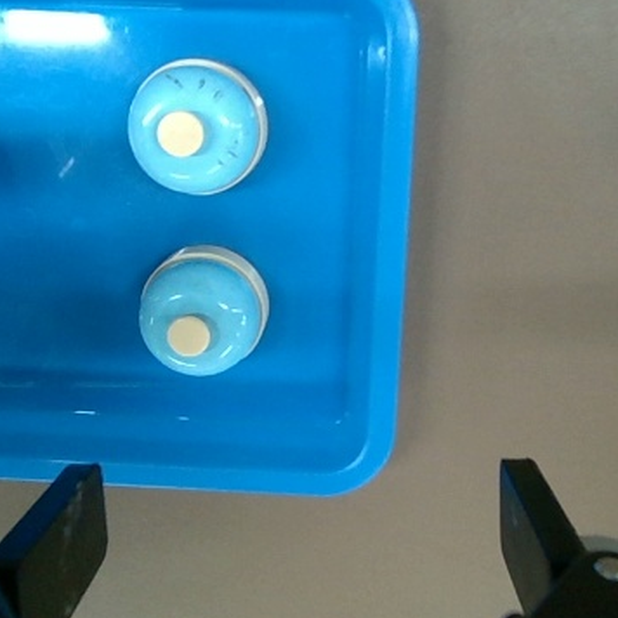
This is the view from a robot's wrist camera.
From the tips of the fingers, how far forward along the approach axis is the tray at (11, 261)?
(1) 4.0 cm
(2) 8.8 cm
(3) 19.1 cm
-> 3
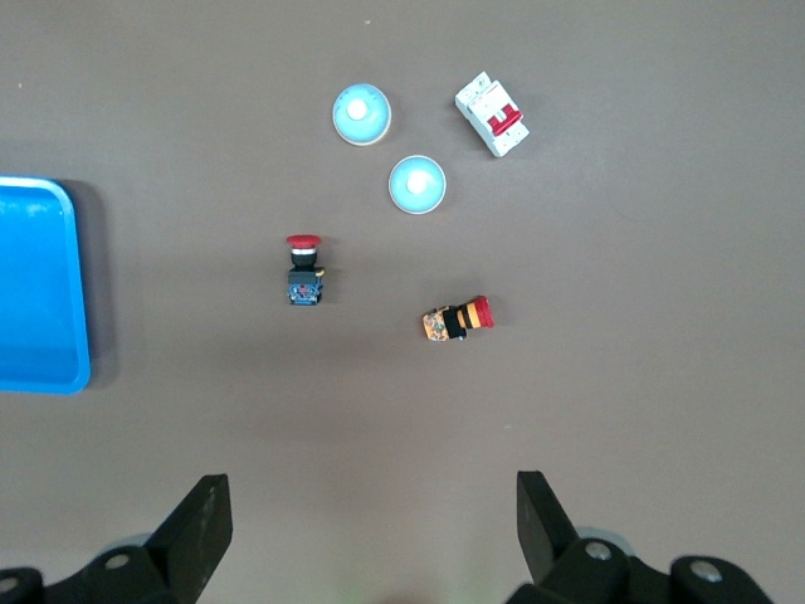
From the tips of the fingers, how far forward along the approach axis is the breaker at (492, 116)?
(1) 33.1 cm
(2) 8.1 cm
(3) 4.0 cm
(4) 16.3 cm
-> 1
